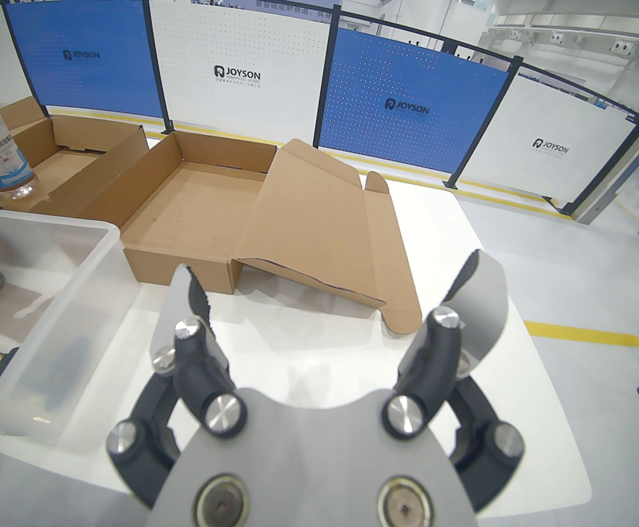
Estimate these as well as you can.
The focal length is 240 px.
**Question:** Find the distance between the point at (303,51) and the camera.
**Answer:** 1.846 meters

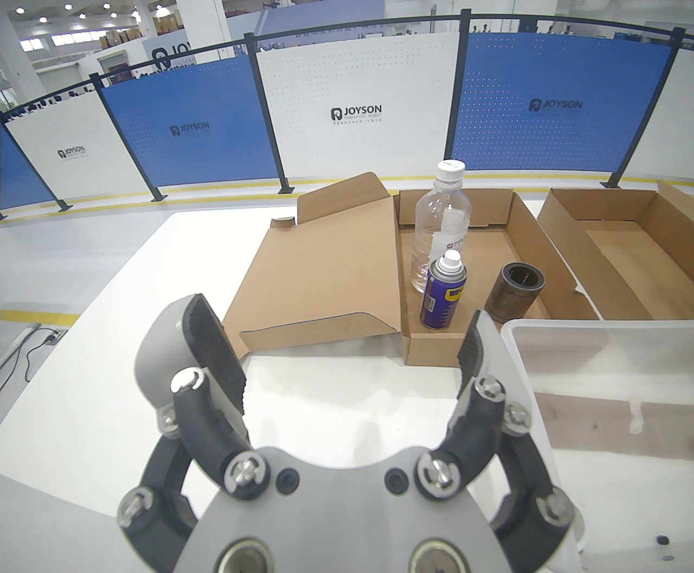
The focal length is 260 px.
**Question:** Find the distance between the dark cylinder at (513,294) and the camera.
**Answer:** 0.311 meters

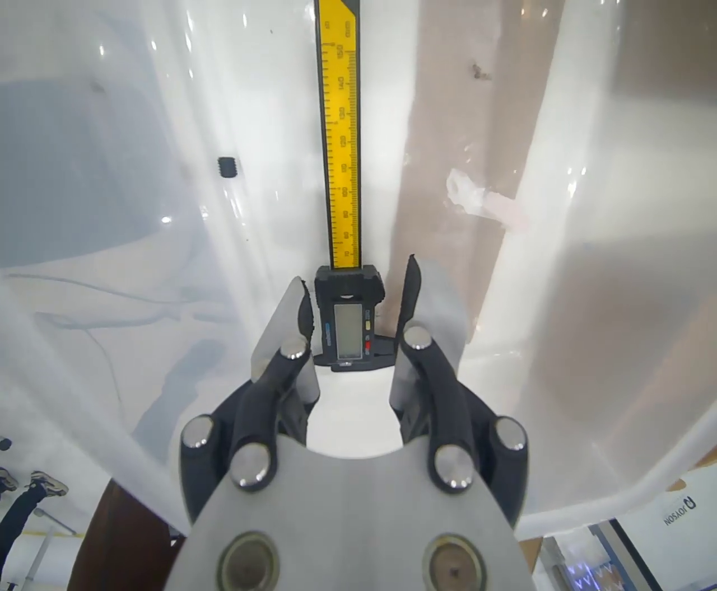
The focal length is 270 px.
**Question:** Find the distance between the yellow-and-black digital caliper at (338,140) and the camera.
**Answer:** 0.105 meters

